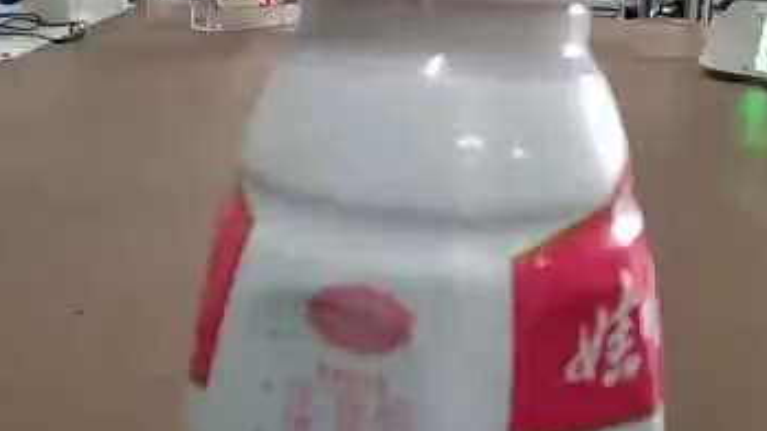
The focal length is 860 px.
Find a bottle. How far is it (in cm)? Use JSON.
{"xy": [425, 322], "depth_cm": 8.3}
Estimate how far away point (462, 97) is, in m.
0.088
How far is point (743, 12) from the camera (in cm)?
119.0
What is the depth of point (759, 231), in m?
0.594
